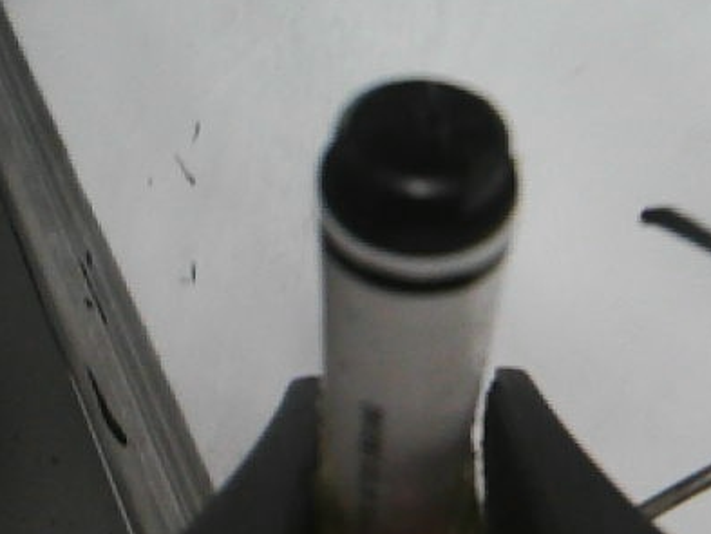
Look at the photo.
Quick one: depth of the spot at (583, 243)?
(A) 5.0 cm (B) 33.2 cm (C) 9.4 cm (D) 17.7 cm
(D) 17.7 cm

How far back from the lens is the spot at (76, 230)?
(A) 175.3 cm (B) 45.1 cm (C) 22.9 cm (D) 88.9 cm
(C) 22.9 cm

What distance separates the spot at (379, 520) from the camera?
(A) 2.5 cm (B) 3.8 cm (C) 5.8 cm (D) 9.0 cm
(D) 9.0 cm

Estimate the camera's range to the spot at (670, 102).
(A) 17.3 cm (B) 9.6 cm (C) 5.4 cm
(A) 17.3 cm

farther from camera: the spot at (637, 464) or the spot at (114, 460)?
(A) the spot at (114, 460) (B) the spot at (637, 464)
(A) the spot at (114, 460)

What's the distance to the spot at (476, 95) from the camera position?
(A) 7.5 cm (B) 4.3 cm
(A) 7.5 cm

